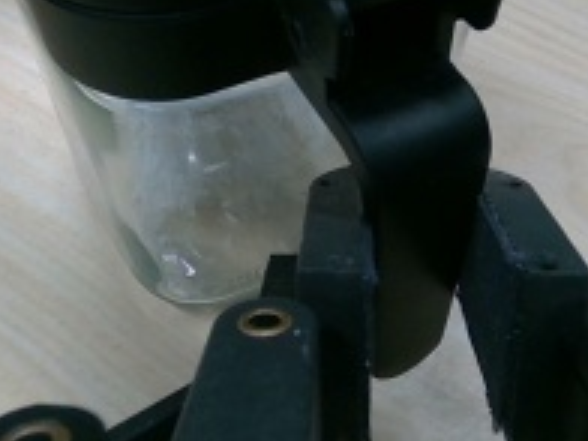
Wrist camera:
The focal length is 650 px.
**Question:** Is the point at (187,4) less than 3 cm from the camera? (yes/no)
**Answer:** No

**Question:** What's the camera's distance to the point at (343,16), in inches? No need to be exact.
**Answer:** Approx. 3 in

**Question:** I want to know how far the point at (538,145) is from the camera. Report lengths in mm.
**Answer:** Approx. 175 mm

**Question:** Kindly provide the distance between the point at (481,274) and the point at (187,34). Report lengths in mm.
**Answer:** Approx. 48 mm

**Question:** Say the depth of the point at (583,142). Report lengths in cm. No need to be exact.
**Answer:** Approx. 18 cm

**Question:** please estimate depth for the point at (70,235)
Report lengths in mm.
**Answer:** Approx. 156 mm

